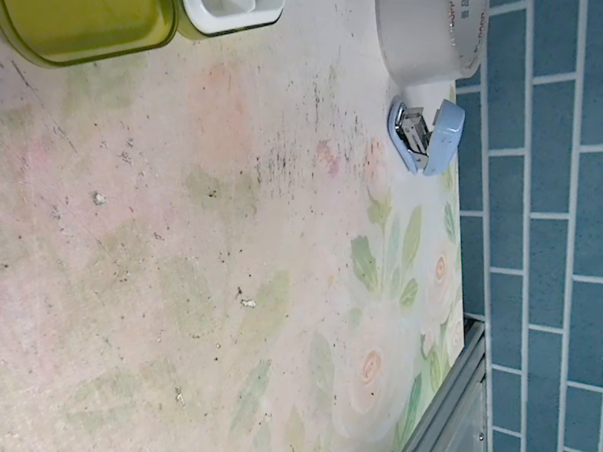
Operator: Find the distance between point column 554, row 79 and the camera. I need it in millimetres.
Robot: Maybe 510 millimetres.
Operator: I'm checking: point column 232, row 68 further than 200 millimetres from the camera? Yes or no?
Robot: yes
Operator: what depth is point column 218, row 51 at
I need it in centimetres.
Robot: Estimated at 22.8 centimetres.
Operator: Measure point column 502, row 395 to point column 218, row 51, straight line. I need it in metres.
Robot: I'd say 0.583 metres.
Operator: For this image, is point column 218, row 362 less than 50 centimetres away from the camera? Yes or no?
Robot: yes
